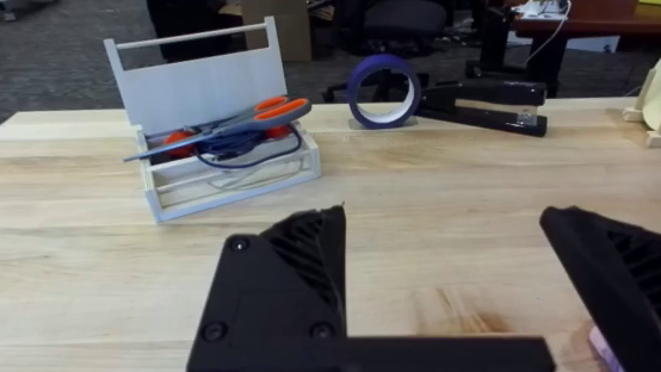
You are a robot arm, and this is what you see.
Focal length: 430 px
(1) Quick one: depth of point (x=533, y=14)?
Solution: 52.6 in
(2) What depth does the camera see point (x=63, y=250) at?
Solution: 16.9 in
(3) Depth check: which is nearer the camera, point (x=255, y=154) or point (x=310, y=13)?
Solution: Point (x=255, y=154)
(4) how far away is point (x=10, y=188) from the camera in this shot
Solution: 20.5 in
